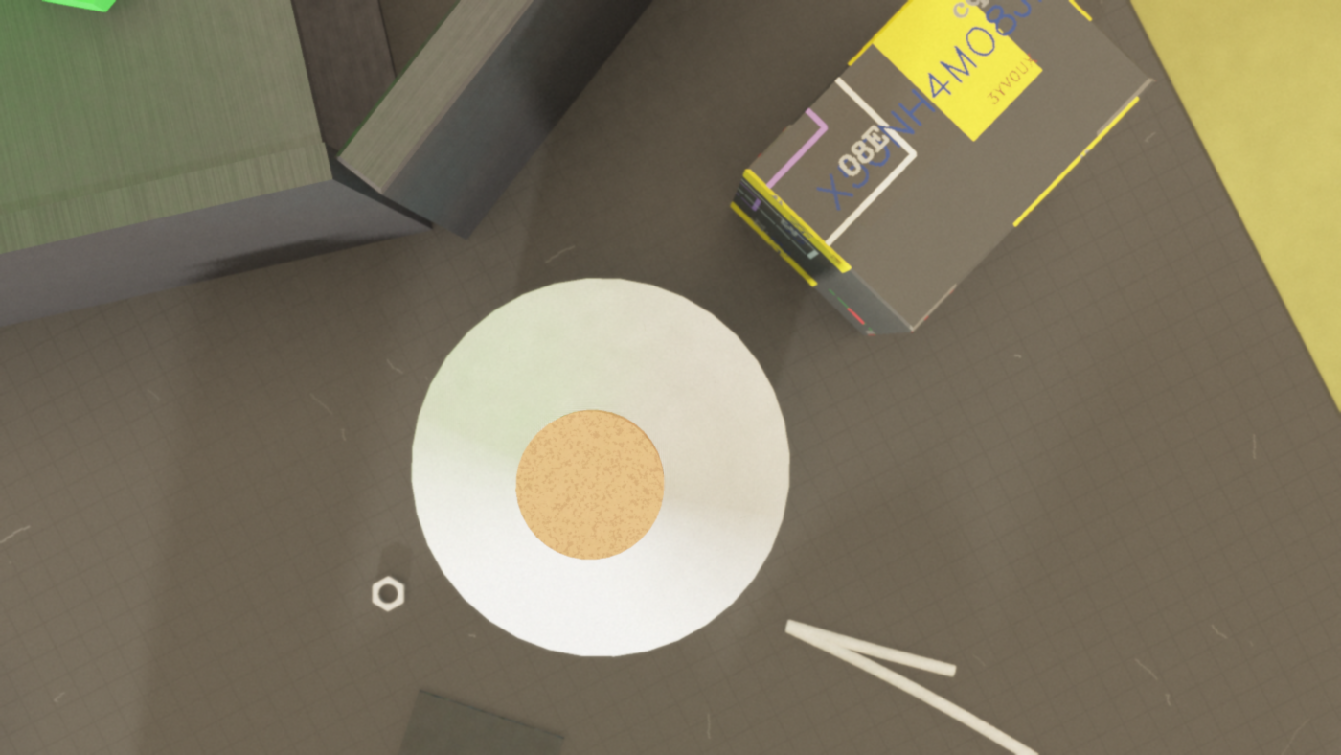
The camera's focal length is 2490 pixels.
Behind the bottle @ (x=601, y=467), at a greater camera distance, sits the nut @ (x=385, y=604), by 30.7 centimeters.
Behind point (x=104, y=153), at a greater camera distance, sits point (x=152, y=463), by 24.1 centimeters.
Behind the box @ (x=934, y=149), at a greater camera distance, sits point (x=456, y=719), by 16.6 centimeters.
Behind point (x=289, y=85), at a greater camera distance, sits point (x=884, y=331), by 15.1 centimeters.
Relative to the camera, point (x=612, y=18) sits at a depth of 74.1 centimeters.
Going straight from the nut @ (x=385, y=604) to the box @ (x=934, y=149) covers 26.5 centimeters.
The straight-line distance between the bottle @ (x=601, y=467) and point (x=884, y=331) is 23.5 centimeters.
